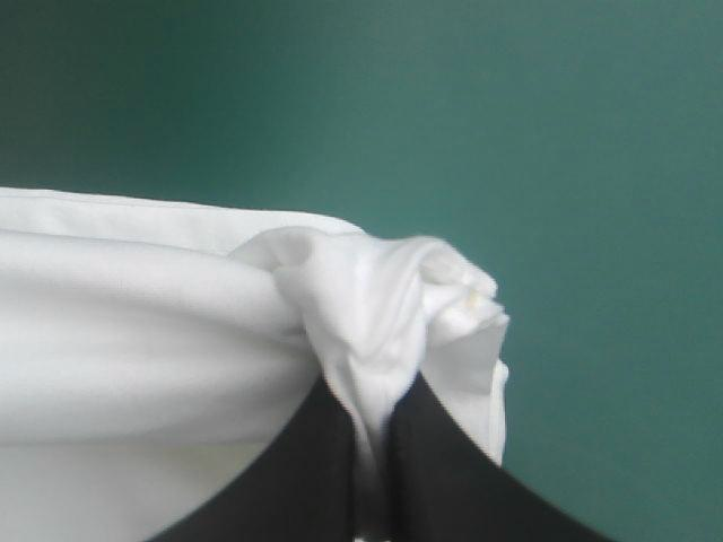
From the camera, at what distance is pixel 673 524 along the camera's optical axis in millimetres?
193

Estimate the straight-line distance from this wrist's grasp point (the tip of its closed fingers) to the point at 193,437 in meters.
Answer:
0.042

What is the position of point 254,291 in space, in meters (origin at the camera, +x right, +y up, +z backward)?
(-0.023, -0.010, -0.123)

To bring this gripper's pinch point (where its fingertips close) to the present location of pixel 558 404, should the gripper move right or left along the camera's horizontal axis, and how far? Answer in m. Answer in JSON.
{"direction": "right", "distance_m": 0.070}

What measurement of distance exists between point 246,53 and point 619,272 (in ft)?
0.581

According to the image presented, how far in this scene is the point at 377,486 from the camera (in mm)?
92

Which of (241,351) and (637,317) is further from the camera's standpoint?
(637,317)

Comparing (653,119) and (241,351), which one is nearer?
(241,351)

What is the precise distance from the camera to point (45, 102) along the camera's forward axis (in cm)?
22.8

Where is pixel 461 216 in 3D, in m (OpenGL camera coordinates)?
(0.040, 0.011, -0.223)

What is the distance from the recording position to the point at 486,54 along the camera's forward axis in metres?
0.246

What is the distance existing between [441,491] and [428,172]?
17.0 cm

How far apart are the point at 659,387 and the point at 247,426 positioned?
157mm

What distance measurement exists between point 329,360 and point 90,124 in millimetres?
174

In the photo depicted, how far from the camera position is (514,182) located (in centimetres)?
22.8

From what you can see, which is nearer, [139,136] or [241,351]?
[241,351]

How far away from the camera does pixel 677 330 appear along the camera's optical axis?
21.4 centimetres

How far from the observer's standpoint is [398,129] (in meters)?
0.233

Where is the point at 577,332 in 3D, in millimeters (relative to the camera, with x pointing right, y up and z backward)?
(82, -33, -212)

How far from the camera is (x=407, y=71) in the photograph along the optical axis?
0.241 metres

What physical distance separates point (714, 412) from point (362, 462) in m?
0.175

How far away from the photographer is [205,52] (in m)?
0.239

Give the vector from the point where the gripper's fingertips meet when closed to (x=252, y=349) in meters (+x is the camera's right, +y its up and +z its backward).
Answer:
(-0.026, 0.009, -0.003)

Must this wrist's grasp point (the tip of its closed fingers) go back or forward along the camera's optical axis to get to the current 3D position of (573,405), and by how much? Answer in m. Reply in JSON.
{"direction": "forward", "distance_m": 0.081}

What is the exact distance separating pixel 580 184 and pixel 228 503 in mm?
201
